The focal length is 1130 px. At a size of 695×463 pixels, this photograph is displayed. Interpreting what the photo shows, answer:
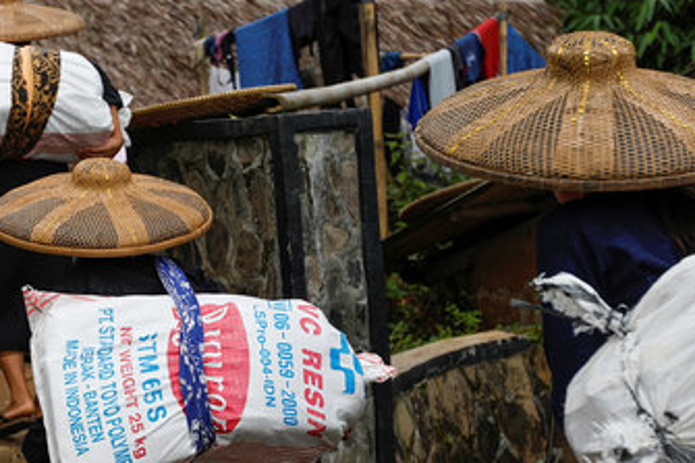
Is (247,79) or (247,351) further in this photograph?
(247,79)

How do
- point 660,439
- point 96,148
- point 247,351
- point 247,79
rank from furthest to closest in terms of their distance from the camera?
point 247,79 > point 96,148 > point 247,351 > point 660,439

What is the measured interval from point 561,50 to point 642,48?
745 centimetres

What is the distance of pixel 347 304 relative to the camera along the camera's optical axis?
4.48m

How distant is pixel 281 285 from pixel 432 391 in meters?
1.31

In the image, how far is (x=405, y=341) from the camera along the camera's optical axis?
748 cm

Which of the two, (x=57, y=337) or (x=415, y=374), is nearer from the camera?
(x=57, y=337)

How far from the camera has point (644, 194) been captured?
260 centimetres

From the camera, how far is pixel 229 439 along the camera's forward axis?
303 cm

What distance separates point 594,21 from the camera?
33.8ft

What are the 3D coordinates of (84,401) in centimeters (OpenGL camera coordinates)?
(-67, -44, -283)

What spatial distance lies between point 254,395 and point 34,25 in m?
2.87

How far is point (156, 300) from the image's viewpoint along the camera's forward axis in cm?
303

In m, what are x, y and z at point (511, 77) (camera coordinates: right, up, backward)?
(0.39, 0.37, -2.78)

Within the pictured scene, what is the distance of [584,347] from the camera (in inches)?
93.9

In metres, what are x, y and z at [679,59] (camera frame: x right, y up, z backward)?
(2.78, 1.44, -9.93)

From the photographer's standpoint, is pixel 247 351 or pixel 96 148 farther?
pixel 96 148

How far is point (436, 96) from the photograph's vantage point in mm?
7850

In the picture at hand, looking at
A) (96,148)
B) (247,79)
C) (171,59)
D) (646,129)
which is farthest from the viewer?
(171,59)

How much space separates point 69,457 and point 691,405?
1528 millimetres

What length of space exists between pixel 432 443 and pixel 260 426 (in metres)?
2.35

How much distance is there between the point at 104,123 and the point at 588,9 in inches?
286

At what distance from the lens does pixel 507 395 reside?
6.07 m
